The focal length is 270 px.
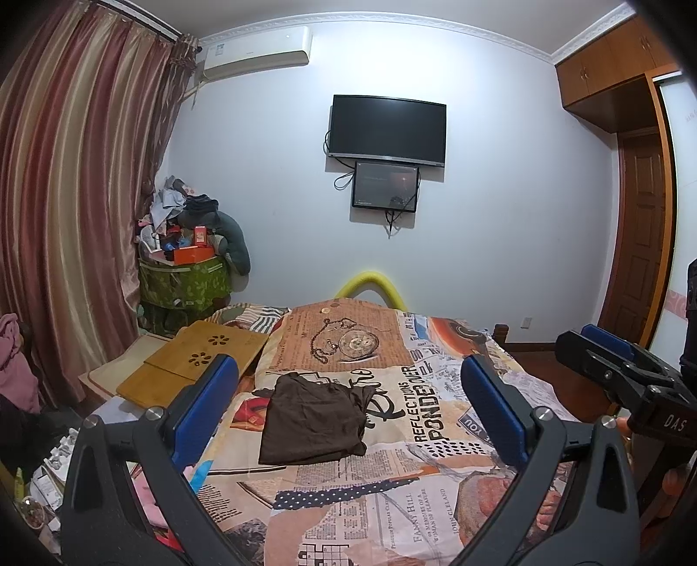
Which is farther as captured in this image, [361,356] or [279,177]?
[279,177]

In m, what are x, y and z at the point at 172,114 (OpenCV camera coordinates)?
(-1.416, -1.332, 1.467)

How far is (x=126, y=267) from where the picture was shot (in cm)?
132.9

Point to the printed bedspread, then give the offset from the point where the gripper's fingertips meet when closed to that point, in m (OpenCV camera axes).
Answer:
[392,488], offset (0.059, 0.248, 0.151)

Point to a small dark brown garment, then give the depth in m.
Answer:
[316,420], 0.436 m

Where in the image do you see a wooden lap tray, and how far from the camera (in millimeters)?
(196, 362), 711 millimeters

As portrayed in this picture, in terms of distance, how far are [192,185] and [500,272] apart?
2415 millimetres

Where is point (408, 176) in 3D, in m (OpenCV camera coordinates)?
(0.362, -0.644, 1.531)

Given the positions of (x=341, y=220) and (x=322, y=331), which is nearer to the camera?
(x=322, y=331)

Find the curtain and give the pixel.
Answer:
[74, 196]

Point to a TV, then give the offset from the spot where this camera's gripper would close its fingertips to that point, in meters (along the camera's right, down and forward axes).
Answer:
[388,129], offset (0.243, -0.990, 1.339)

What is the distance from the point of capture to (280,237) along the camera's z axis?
5.824 ft

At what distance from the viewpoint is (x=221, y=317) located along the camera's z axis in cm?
112.2

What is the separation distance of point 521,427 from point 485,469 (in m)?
0.372

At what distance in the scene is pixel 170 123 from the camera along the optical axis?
1.500 meters

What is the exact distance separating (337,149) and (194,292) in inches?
49.15

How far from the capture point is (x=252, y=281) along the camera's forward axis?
187.3cm

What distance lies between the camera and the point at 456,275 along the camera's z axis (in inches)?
69.02

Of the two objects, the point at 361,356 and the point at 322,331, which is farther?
the point at 322,331

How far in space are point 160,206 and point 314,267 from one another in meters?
1.240

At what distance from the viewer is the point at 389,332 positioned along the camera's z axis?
36.47 inches

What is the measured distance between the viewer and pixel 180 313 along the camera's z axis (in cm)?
154.8
